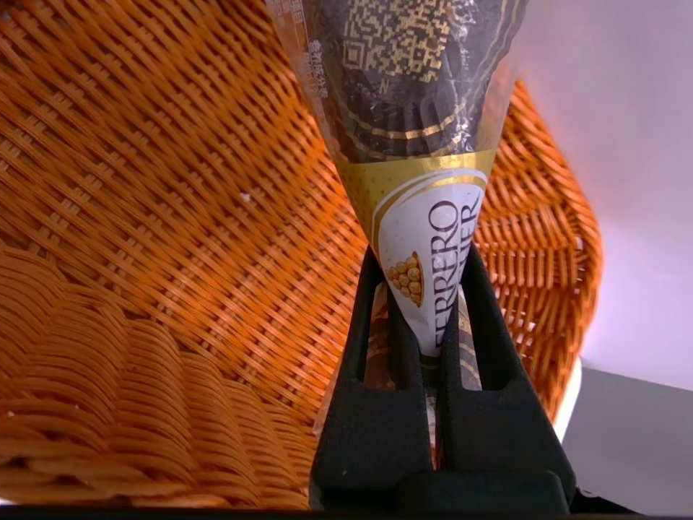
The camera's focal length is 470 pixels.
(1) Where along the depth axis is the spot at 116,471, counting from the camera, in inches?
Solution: 4.2
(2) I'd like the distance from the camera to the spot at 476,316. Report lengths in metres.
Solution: 0.091
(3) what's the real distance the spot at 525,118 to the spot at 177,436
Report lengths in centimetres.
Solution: 18.1
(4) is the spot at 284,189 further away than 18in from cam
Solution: No
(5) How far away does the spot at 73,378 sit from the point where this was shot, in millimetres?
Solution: 122
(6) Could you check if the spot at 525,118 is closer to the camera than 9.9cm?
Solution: No
